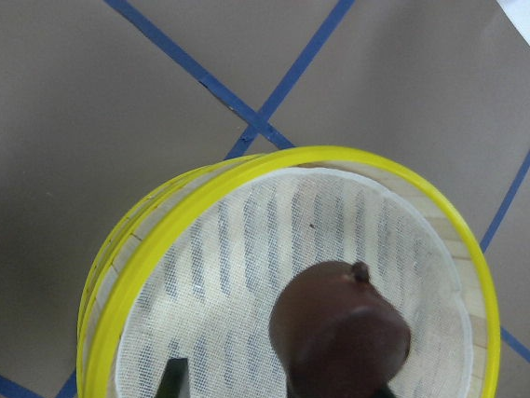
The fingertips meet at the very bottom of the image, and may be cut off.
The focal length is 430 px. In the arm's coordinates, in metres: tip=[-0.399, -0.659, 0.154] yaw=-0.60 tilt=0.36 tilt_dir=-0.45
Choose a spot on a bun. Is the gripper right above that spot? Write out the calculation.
Bun: pixel (339, 336)
Where the gripper would land: (267, 379)
Error right in the image ≈ 0.006 m
Error up in the image ≈ 0.027 m
Image right, in the arm's axes = (cos(yaw), sin(yaw)) = (cos(-0.60), sin(-0.60)) = (0.825, -0.565)
Image up, in the arm's axes = (-sin(yaw), cos(yaw)) = (0.565, 0.825)
Move = error right · image right + error up · image up = 0.006 · (0.825, -0.565) + 0.027 · (0.565, 0.825) = (0.020, 0.019) m
New position = tip + move = (-0.399, -0.659) + (0.020, 0.019) = (-0.379, -0.640) m
Distance to move = √(0.020² + 0.019²) = 0.028 m
Lined up (within 0.02 m)? 0.028 ≥ 0.02, so no
